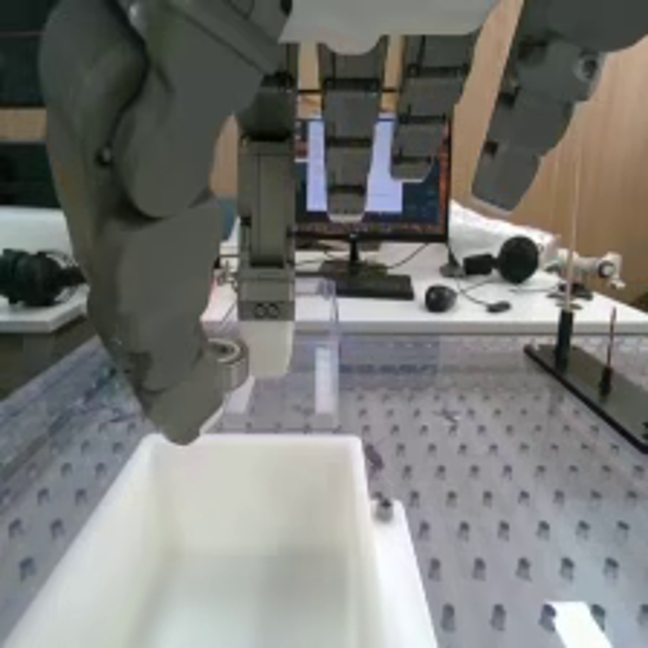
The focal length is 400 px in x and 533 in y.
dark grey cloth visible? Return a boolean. False
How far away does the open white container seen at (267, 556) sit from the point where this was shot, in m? 0.208 metres or so.
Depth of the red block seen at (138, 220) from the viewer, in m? This photo doesn't show any red block.
